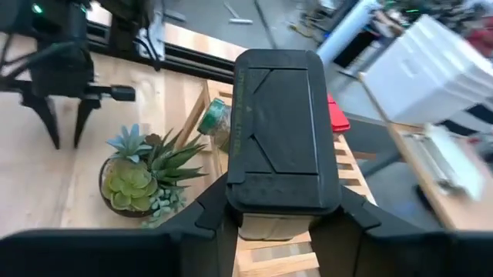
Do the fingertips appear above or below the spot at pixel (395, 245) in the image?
Above.

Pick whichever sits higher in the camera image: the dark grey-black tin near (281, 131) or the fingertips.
The dark grey-black tin near (281, 131).

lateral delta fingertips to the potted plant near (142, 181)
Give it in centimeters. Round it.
Left 14 cm.

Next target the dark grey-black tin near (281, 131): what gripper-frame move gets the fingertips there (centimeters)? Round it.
Right 0 cm, then up 3 cm, then back 3 cm.

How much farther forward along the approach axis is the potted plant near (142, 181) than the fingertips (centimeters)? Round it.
18 cm.

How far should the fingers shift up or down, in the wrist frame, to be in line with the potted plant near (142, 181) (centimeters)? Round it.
Down 11 cm.

